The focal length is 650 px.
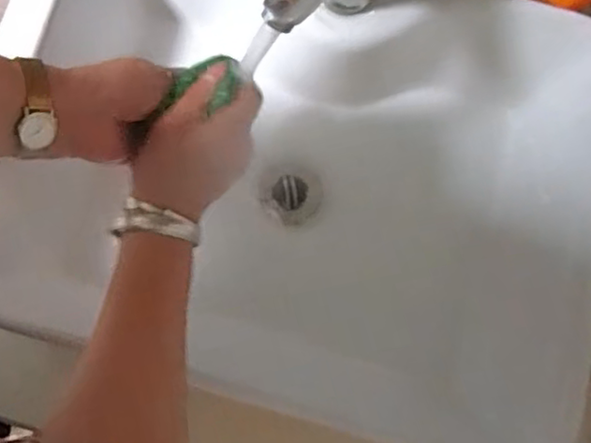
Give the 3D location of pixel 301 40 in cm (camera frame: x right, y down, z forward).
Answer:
(0.3, -14.5, 51.0)

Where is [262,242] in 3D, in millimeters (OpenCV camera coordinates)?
(-31, 17, 565)

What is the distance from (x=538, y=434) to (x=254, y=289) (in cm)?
23.3

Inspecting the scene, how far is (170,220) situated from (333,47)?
8.03 inches

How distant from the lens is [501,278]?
531 mm

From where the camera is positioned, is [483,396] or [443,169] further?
[443,169]

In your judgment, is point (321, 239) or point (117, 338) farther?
point (321, 239)

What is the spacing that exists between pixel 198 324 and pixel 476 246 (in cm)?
23.7

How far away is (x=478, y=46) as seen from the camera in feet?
1.748

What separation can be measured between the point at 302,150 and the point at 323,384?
7.73 inches

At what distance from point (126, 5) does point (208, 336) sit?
0.298 metres

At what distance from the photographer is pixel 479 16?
51.9cm

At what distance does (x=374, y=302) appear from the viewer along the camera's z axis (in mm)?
549

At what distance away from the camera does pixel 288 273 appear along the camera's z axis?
1.841 feet

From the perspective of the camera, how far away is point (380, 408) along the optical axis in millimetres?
513

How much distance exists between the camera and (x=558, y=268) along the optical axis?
0.519m

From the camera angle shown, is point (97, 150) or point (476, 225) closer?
point (97, 150)

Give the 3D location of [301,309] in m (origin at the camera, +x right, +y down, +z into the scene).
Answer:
(0.002, 0.073, 0.553)

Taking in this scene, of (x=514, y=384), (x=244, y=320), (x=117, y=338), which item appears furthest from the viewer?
(x=244, y=320)

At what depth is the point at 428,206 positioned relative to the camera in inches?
21.90

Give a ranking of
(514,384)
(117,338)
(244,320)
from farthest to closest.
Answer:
(244,320)
(514,384)
(117,338)

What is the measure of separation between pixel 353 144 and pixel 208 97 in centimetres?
18.7

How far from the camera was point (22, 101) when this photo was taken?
34.8 centimetres
